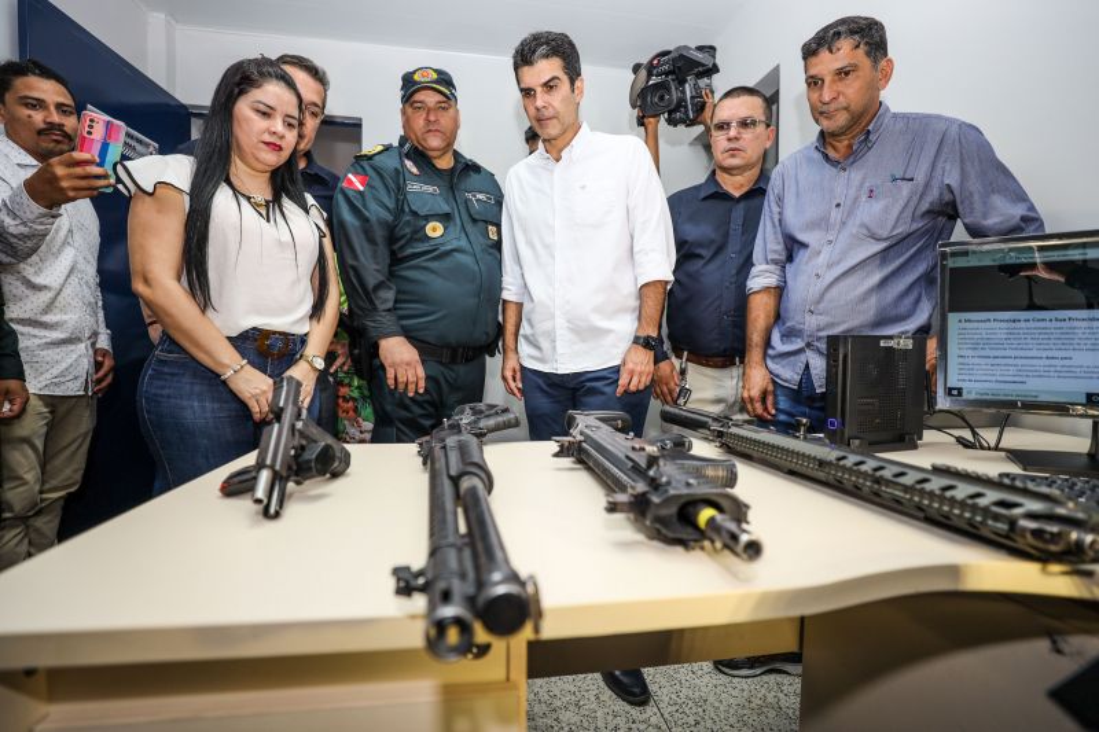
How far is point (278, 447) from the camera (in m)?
0.966
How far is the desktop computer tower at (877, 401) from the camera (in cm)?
136.5
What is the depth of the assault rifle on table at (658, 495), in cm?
74.8
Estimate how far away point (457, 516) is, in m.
0.542
